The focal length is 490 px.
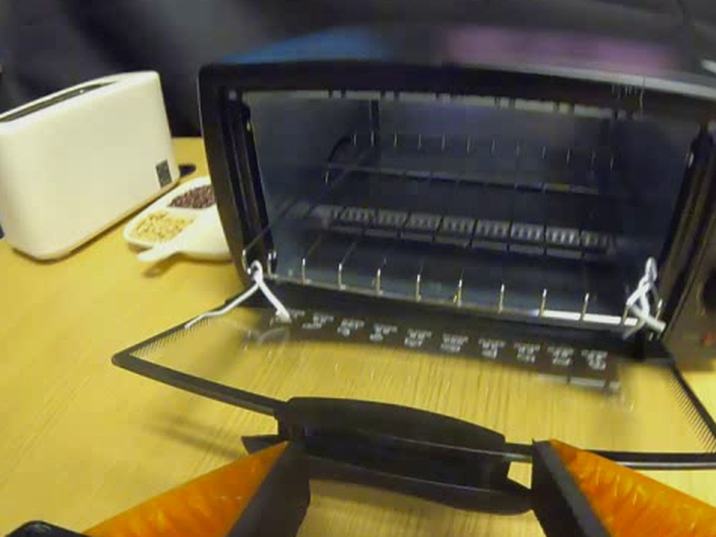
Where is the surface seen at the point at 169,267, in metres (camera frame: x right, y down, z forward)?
(-0.170, 0.000, 0.421)

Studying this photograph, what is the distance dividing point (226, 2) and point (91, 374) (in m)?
0.657

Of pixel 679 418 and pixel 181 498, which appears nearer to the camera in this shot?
pixel 181 498

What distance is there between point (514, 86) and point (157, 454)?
0.926 ft

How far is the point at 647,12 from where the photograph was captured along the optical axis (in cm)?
53.4

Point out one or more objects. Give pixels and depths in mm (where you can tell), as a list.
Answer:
- wire rack (451,254)
- white toaster (74,159): 409 mm

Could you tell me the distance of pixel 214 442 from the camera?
25.3cm

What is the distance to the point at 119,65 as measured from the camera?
2.419 ft

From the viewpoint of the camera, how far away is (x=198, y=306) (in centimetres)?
37.0

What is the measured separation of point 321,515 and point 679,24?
799mm

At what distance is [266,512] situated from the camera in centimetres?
10.8

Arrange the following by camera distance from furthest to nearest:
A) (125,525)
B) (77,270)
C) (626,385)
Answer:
(77,270) → (626,385) → (125,525)

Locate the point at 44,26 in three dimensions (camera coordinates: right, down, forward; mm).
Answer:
(-630, -515, 698)

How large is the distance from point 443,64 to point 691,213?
150 millimetres

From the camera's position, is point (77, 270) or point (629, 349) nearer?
point (629, 349)

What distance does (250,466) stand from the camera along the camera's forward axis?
130 mm

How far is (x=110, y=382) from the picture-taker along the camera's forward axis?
0.299 metres

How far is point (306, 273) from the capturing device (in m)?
0.326
